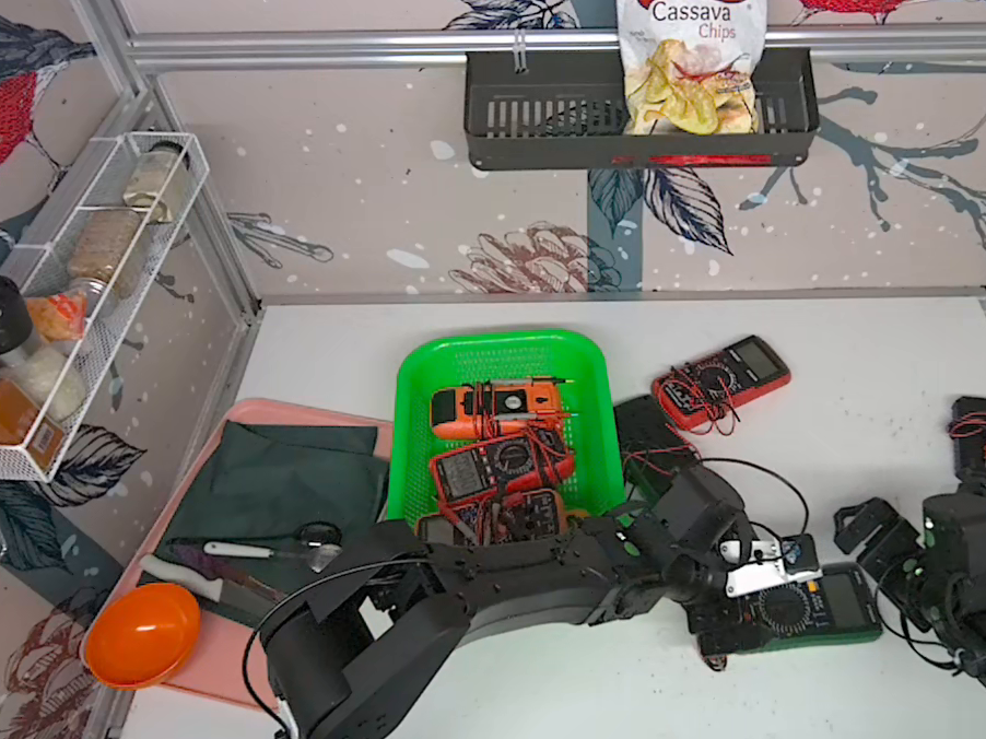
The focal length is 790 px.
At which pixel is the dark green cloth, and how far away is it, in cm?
(253, 476), 101.8 cm
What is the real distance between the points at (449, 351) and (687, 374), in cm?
32.3
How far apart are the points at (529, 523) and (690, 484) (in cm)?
26.0
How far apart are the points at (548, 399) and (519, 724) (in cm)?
39.9
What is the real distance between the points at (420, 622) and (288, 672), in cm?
9.2
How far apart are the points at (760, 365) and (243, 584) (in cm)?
71.7
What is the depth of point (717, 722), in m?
0.84
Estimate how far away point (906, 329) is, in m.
1.20
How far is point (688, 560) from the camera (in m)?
0.73
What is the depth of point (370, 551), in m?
0.51
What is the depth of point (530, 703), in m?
0.85
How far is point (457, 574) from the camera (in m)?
0.52
